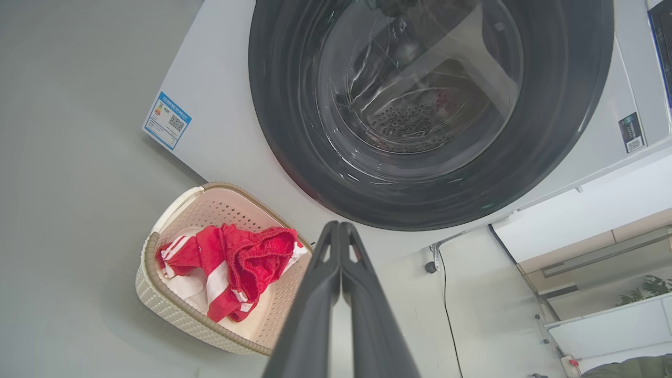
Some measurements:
Operator: Along the viewing direction, how far away is the white washing machine at [220, 105]?
a: 751mm
b: 438mm
c: 1287mm
d: 256mm
Robot: b
Operator: Along the viewing direction, how far away is the cream basket at [174, 310]?
a: 146mm
b: 299mm
c: 35mm
d: 71mm
Robot: b
Operator: Along the viewing direction, how far away is point [423, 112]?
a: 424mm
b: 195mm
Robot: a
Operator: Along the viewing direction, how far away is point [382, 82]?
a: 415mm
b: 719mm
Robot: a
Operator: Along the viewing direction, how far away is point [169, 214]?
a: 691mm
b: 330mm
Robot: b
Operator: Along the viewing direction, how far away is point [314, 186]?
a: 1512mm
b: 451mm
c: 675mm
d: 1010mm
Robot: b
Operator: Farther one, point [196, 45] or point [104, 35]?
a: point [196, 45]
b: point [104, 35]
Robot: b
